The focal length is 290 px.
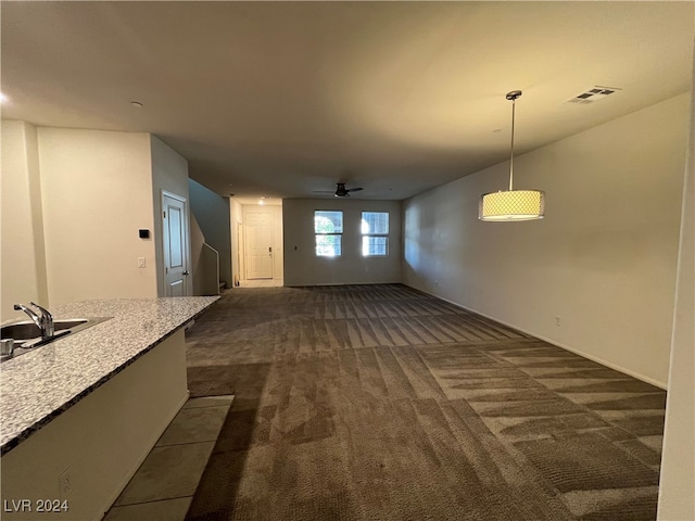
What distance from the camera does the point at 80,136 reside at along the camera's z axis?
10.8 ft

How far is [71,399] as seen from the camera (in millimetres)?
939

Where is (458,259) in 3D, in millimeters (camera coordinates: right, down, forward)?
(2272, -11, 5840)

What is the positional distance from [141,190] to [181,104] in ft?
4.57

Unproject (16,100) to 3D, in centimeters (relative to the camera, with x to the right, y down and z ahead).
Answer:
(-296, -143, 256)

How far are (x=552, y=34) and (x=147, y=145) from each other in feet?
13.1

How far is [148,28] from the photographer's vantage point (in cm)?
167

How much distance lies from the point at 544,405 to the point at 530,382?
39cm

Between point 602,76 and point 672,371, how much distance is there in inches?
95.8

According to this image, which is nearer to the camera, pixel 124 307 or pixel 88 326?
pixel 88 326

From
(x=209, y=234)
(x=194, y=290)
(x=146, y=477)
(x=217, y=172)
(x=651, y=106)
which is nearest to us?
(x=146, y=477)

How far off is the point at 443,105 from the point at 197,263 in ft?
19.6

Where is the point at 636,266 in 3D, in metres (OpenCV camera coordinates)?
(2.83, 0.06, 2.80)

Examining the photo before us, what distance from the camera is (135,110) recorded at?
8.98 feet

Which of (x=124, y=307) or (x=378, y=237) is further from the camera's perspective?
(x=378, y=237)

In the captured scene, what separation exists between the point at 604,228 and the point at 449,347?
2138 mm

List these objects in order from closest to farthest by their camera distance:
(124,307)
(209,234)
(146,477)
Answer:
(146,477) < (124,307) < (209,234)

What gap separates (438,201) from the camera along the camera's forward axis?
662cm

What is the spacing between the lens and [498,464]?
5.78 ft

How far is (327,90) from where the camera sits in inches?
93.0

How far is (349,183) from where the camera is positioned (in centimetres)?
636

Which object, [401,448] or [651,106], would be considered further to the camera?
[651,106]

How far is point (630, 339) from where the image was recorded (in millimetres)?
2863
